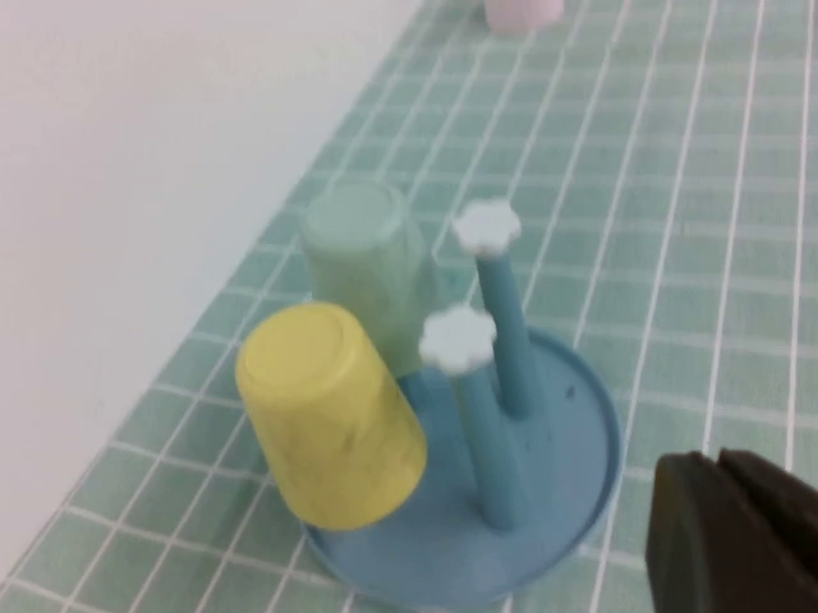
Real-world size check: is the small white flower-shaped knob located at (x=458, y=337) or the yellow cup larger?
the yellow cup
In the camera image, is the small white flower-shaped knob up or down from the yellow cup?
up
